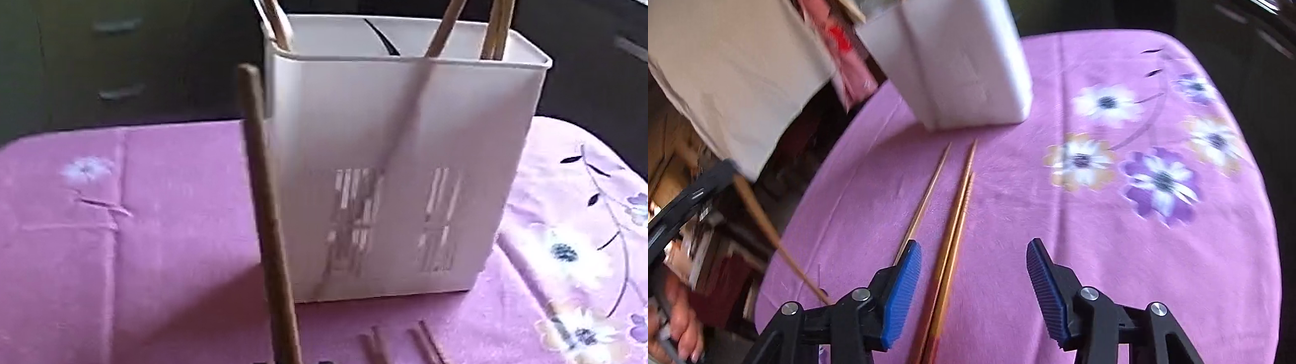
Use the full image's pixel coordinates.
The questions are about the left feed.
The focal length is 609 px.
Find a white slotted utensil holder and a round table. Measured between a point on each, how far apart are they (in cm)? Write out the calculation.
White slotted utensil holder: pixel (400, 171), depth ≈ 30.9 cm
Round table: pixel (59, 338), depth ≈ 33.0 cm
Gap in the image plane ≈ 21.1 cm
Depth gap = 33.0 - 30.9 = 2.1 cm
Total distance = √(gap in the image plane² + depth gap²) = √(21.1² + 2.1²) = 21.2 cm
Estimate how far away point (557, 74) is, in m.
1.07
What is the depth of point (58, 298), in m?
0.35
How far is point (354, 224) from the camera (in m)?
0.33
